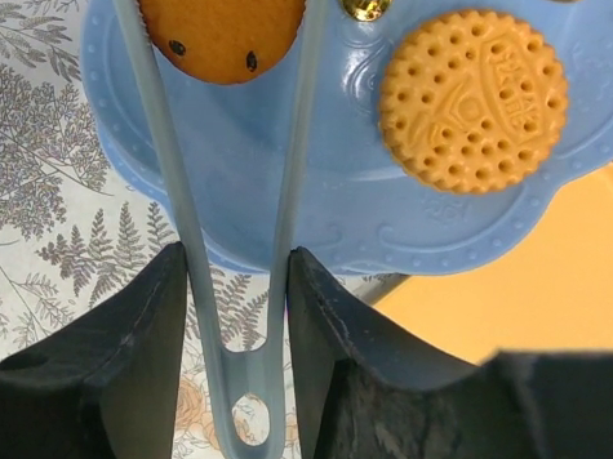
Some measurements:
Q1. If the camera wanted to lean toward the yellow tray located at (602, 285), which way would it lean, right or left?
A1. right

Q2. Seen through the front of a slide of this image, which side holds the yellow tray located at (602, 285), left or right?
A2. right

